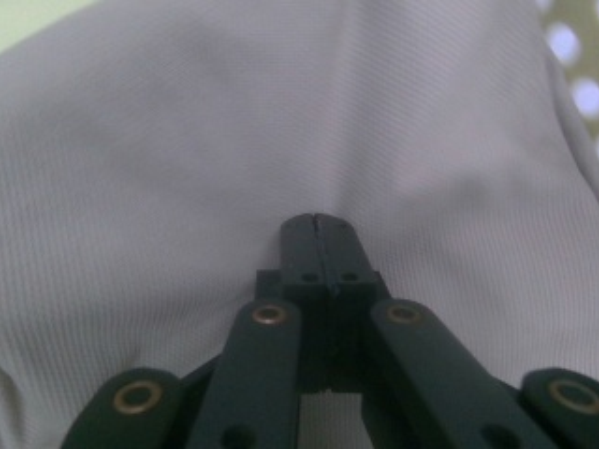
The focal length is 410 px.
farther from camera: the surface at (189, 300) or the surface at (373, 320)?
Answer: the surface at (189, 300)
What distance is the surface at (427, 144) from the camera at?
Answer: 10.1 centimeters
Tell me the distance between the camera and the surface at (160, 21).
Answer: 9.0 centimeters
